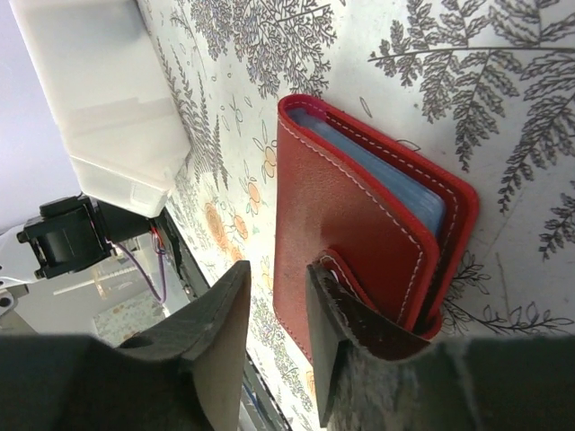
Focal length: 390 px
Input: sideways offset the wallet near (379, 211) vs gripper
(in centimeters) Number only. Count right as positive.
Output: 2.6
